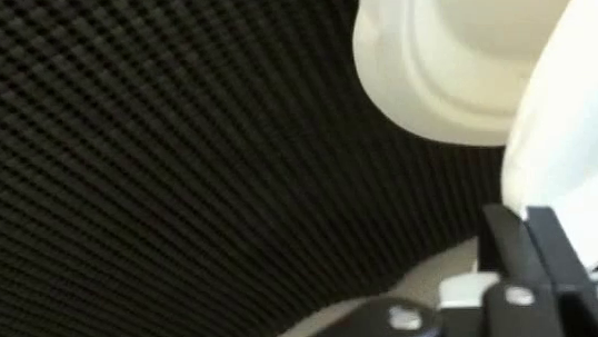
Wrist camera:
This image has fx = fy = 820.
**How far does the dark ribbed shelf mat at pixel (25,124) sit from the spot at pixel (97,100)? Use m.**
0.019 m

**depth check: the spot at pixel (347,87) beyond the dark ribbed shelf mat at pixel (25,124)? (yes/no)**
yes

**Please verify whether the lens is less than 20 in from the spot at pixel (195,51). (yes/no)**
yes

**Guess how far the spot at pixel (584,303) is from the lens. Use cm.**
12.2 cm

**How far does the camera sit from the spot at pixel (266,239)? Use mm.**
329 mm

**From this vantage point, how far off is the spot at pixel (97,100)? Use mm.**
221 mm

